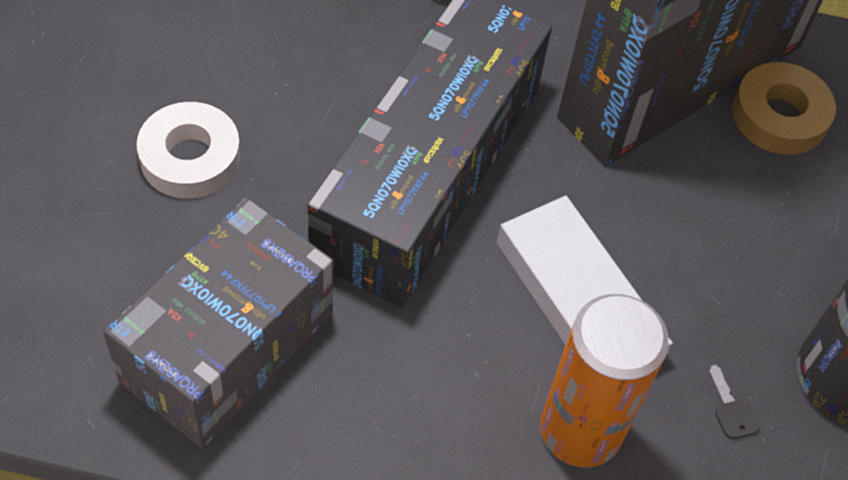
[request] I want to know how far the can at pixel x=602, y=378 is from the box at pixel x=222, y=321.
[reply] 22.8 cm
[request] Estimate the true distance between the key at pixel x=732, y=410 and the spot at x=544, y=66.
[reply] 30.3 cm
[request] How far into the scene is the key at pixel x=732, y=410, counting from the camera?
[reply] 82.3 cm
